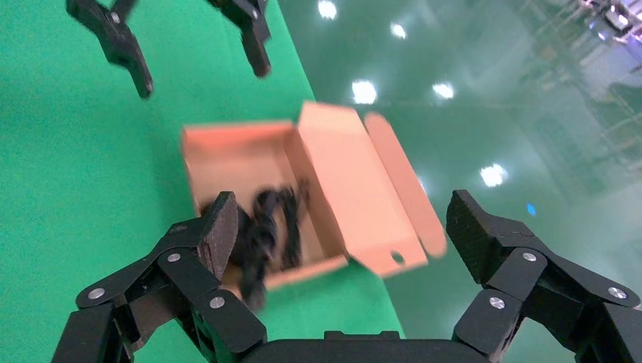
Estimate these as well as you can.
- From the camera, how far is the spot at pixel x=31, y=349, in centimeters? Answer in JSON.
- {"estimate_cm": 32.6}
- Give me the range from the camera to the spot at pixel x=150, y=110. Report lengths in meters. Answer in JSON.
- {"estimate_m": 0.497}
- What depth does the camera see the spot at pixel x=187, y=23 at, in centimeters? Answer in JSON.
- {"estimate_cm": 61.3}
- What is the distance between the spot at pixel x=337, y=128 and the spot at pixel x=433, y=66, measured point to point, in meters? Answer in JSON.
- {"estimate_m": 1.565}
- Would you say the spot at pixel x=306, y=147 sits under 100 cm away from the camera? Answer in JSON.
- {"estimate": true}
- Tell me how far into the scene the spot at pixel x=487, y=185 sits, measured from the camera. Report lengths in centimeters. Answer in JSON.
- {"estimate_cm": 155.3}
